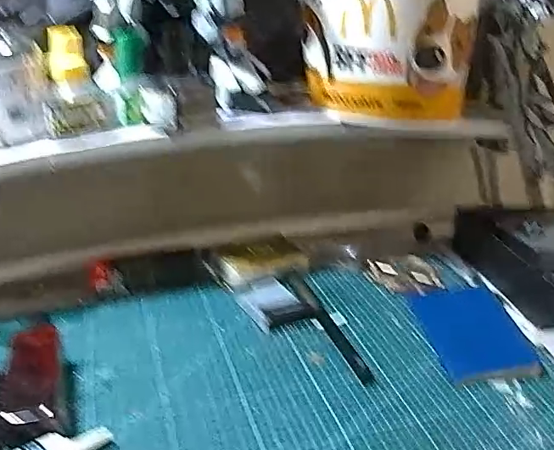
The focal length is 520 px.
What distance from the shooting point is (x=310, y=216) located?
0.533 meters

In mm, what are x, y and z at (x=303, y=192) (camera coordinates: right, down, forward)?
(26, -33, 529)

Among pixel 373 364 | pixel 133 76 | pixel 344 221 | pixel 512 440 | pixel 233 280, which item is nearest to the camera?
pixel 512 440

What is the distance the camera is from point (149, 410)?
30.9cm

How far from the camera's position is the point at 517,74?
1.364 feet

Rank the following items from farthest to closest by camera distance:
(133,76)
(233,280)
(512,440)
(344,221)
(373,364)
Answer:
(344,221) → (233,280) → (133,76) → (373,364) → (512,440)

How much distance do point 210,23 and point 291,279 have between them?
224 mm

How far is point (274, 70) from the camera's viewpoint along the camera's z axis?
0.466 metres

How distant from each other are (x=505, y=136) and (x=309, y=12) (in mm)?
220

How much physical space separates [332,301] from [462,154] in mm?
280

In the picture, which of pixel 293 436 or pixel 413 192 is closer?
pixel 293 436

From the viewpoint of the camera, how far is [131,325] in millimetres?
399

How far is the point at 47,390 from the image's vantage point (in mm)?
279

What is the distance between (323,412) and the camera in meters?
0.309

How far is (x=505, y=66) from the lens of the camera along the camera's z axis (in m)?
0.422

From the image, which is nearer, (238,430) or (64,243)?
(238,430)

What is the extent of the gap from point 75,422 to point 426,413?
225 mm

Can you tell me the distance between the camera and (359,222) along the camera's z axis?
538 mm

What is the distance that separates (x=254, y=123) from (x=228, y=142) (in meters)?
0.026

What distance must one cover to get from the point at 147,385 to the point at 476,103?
0.408m

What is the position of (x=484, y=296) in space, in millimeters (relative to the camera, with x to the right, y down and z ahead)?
(177, 54, 421)

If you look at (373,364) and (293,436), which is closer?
(293,436)

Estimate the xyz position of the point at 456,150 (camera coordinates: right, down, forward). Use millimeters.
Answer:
(208, -94, 589)
